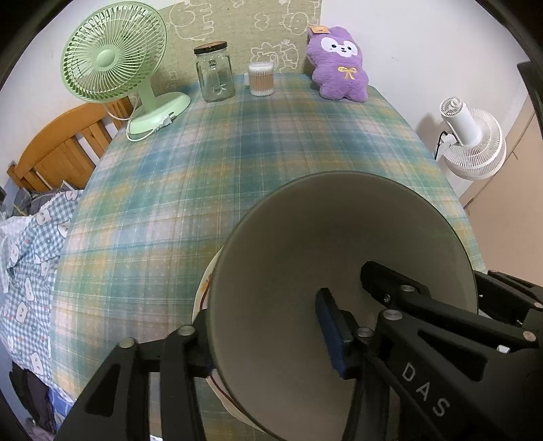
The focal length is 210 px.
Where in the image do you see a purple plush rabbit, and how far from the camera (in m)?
(339, 64), 0.317 m

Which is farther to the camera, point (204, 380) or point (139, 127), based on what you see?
point (139, 127)

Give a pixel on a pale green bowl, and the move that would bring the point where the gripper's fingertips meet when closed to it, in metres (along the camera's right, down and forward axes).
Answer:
(322, 237), offset (0.027, -0.034, -0.019)

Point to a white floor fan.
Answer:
(472,142)

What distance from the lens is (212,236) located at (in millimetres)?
228

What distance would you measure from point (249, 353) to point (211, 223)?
0.183m

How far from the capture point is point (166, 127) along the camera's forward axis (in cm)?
34.7

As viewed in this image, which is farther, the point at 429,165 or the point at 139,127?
the point at 139,127

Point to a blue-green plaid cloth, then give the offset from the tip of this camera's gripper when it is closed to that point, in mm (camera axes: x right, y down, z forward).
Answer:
(170, 204), offset (-138, -79, 122)

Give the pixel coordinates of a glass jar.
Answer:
[214,75]

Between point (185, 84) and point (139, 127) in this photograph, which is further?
point (185, 84)

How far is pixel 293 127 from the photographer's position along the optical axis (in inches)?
12.65

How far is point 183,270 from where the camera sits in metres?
0.211

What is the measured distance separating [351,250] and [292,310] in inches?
1.89

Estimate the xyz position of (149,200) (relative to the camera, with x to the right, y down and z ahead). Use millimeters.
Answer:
(-177, -51, 257)

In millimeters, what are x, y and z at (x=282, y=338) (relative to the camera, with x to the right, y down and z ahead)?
(5, 52, 97)

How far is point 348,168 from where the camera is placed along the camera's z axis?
0.899ft

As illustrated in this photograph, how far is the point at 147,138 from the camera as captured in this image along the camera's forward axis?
1.100 feet

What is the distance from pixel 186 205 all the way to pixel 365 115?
381 mm

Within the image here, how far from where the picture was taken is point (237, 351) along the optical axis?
0.236 feet

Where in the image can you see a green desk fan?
[112, 61]

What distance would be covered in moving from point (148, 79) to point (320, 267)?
503mm

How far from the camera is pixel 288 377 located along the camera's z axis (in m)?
0.085
